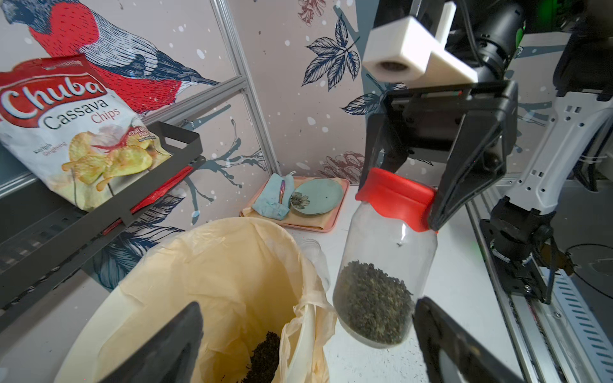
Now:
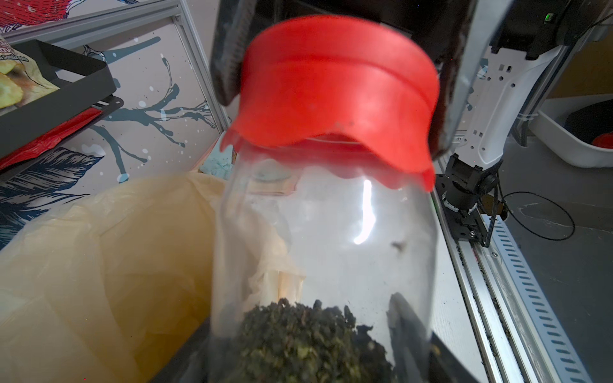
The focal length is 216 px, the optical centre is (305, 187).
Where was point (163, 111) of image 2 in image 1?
[228, 160]
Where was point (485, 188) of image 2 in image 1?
[539, 238]
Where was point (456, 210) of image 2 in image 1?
[507, 260]
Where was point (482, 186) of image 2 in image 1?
[536, 236]
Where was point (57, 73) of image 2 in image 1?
[166, 140]
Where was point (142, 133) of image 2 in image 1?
[212, 178]
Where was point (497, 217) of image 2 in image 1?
[560, 272]
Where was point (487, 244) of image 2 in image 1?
[547, 301]
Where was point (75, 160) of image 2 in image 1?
[167, 201]
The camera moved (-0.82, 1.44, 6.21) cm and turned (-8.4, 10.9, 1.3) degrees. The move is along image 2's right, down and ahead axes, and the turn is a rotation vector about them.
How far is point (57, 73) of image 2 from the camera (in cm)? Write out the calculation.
Match in image 1: (166, 140)
Lens distortion: small, but non-square pixels can throw off triangulation
Depth by eye ~ 36.0 cm
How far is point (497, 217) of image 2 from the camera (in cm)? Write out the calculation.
Match in image 1: (560, 272)
Lens distortion: small
Corrected for the turn = (560, 272) rotated by (8.4, -10.9, -1.3) degrees = (473, 222)
Shift in x = 473 - 497 = -24 px
Pixels from centre = 473 - 305 = 168 px
Depth = (focal length * move right - pixels from centre * move ahead) / shift = (216 * (-0.82) - 168 * 6.21) / (-24) = (-177.12 - 1043.28) / (-24) = -1220.4 / (-24) = 50.9 cm
